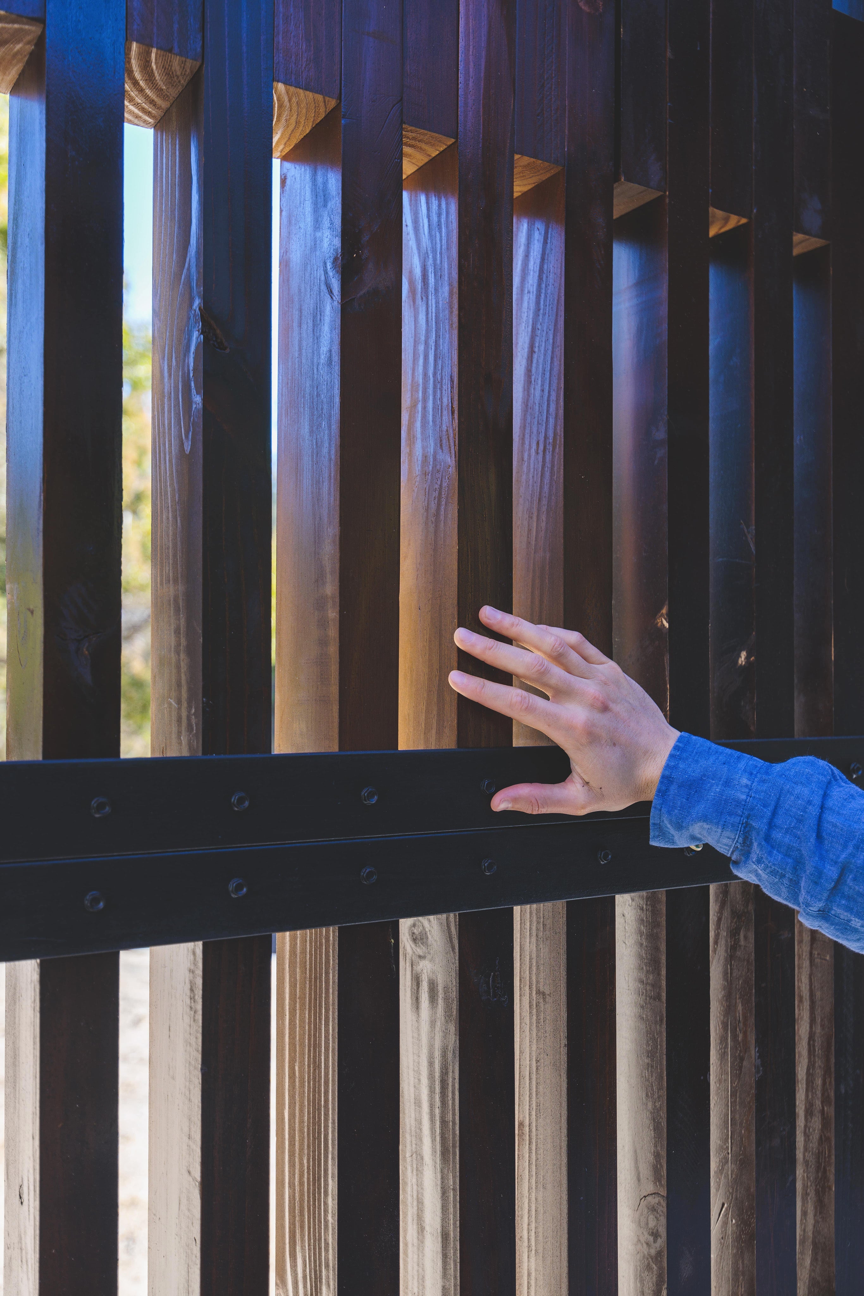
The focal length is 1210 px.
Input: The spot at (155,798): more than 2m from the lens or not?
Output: No
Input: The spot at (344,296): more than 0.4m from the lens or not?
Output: Yes
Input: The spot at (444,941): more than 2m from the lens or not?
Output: No
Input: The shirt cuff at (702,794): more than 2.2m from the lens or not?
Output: No
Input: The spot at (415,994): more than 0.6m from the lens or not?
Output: Yes
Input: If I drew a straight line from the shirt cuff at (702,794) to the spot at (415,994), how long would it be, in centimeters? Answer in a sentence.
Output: Taking depth into account, the shirt cuff at (702,794) and the spot at (415,994) are 30.7cm apart.
